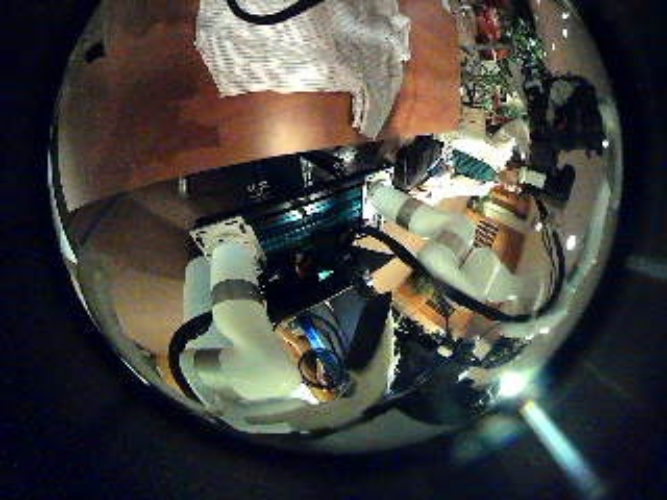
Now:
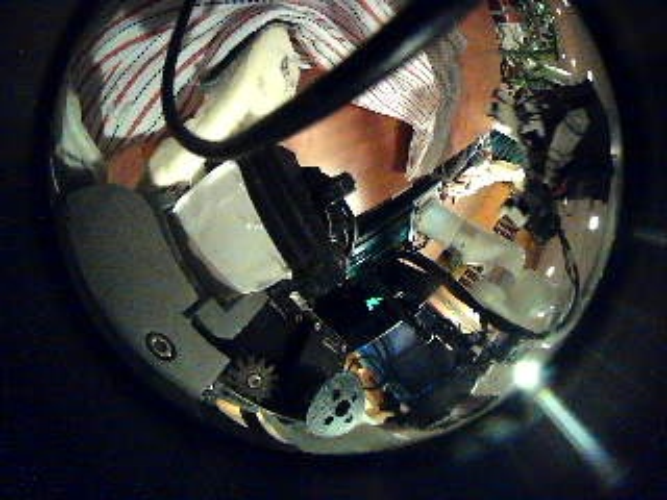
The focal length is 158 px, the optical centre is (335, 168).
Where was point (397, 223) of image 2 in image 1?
[348, 193]
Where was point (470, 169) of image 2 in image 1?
[431, 179]
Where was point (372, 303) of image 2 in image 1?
[323, 276]
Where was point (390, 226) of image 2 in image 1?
[342, 193]
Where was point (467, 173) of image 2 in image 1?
[429, 183]
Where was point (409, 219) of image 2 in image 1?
[361, 193]
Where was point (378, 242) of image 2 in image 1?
[331, 207]
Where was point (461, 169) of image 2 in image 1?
[423, 179]
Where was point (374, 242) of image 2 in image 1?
[327, 205]
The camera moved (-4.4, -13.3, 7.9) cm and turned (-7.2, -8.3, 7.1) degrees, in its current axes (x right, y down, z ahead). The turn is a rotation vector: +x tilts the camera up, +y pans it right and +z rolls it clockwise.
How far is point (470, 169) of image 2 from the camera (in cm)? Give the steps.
In image 1: (431, 179)
Lens distortion: too large to triangulate
Depth by eye ≈ 72.4 cm
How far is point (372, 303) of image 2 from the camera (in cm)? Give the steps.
In image 1: (323, 276)
Lens distortion: too large to triangulate
Depth by eye ≈ 35.7 cm
